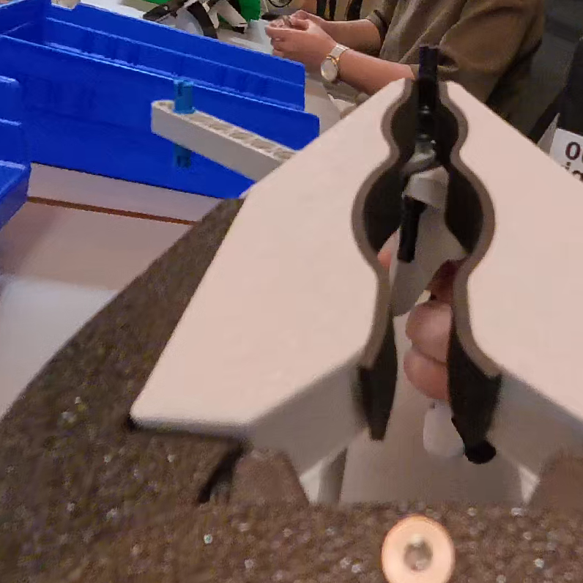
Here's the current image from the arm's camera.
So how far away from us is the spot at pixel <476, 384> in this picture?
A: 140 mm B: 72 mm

B

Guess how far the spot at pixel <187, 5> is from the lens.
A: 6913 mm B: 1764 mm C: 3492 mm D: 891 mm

D

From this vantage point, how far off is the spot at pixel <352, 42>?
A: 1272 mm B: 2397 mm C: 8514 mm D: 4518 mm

A

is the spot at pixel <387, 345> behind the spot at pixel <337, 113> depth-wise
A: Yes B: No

B

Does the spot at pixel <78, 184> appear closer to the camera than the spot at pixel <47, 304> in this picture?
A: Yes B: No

B

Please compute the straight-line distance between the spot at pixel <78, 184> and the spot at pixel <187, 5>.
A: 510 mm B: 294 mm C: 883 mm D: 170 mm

A

